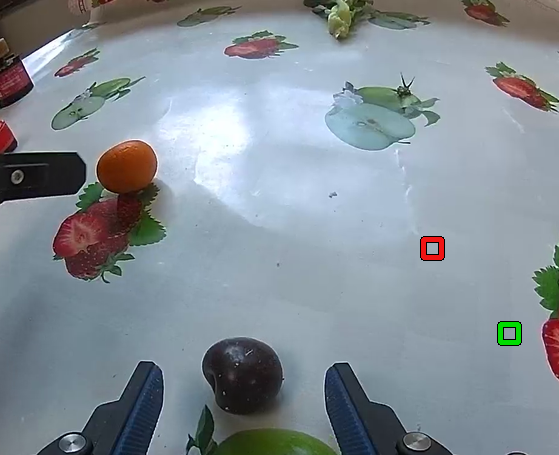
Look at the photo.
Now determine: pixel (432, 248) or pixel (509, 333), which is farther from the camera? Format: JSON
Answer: {"value": "pixel (432, 248)"}
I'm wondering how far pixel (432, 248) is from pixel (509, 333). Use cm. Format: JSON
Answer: {"value_cm": 5.4}
